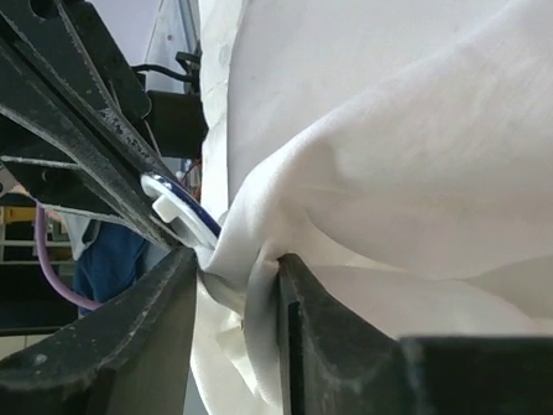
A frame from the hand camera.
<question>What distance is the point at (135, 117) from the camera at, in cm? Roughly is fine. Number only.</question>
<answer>21</answer>
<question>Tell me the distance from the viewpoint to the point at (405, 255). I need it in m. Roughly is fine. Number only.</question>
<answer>0.17</answer>
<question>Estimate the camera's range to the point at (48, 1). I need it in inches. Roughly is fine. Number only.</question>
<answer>6</answer>
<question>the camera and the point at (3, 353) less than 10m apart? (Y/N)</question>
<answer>Y</answer>
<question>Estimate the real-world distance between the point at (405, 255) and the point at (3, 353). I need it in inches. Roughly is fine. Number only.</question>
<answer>178</answer>
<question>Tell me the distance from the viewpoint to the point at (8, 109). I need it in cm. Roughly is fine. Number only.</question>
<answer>15</answer>
